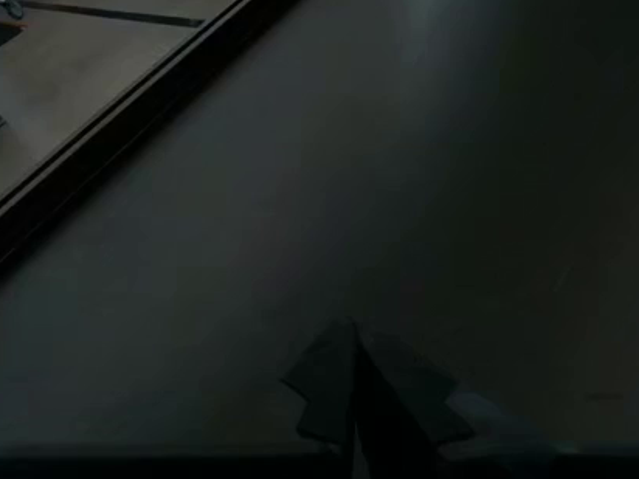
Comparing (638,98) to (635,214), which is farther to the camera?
(638,98)

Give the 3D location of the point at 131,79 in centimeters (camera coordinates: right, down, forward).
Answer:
(-84.0, -71.0, 222.2)

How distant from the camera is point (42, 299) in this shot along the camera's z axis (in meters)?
0.250

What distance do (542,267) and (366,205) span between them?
0.081 meters

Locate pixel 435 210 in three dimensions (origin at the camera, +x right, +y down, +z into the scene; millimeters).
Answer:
(51, -13, 223)

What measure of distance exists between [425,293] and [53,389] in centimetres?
16.4

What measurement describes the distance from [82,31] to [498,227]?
308.0 centimetres

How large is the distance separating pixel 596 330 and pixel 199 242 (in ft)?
0.572

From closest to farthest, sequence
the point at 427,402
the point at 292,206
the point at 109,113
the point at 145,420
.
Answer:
the point at 427,402, the point at 145,420, the point at 292,206, the point at 109,113

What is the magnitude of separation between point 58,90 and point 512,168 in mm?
2579

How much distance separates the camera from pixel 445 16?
324mm

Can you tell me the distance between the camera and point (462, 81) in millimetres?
277

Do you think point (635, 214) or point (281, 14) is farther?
point (281, 14)

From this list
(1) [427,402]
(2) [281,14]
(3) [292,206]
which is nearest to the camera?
(1) [427,402]

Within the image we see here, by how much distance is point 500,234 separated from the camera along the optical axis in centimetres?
20.6

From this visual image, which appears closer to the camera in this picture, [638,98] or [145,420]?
[145,420]

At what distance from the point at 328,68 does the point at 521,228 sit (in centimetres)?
17.3

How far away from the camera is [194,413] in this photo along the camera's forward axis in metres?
0.188

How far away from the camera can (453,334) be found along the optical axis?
183mm

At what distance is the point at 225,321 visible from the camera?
0.697 feet

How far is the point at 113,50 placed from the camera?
2.458 metres

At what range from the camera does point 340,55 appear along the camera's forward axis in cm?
32.7

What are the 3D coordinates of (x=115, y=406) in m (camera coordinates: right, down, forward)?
(-0.083, 0.068, 0.199)
